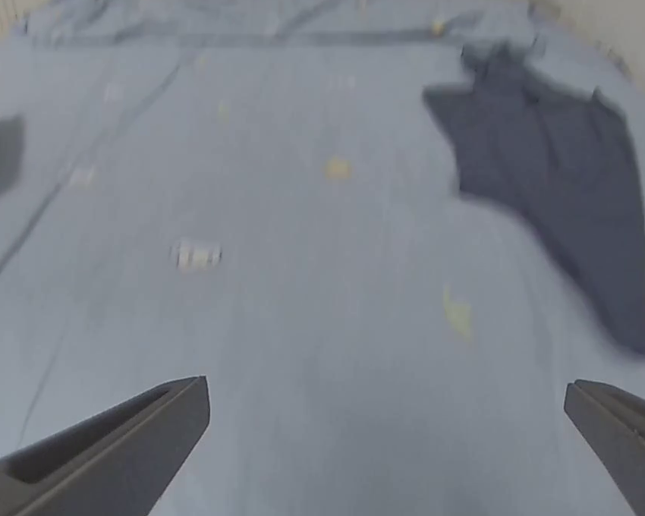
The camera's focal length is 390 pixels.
Question: Let me know the depth of the spot at pixel (182, 56). Round it. Tell me briefly.
Answer: The range from the camera to the spot at pixel (182, 56) is 72 cm.

Question: Let me know the depth of the spot at pixel (456, 12). Round it. Tell me briefly.
Answer: The range from the camera to the spot at pixel (456, 12) is 78 cm.

Question: Let me know the depth of the spot at pixel (511, 219). Round it. Tell me briefly.
Answer: The range from the camera to the spot at pixel (511, 219) is 39 cm.

Question: Let me know the depth of the spot at pixel (304, 52). Round it. Tell me briefly.
Answer: The range from the camera to the spot at pixel (304, 52) is 73 cm.

Question: Let me know the depth of the spot at pixel (515, 245). Round it. Tell me briefly.
Answer: The range from the camera to the spot at pixel (515, 245) is 37 cm.

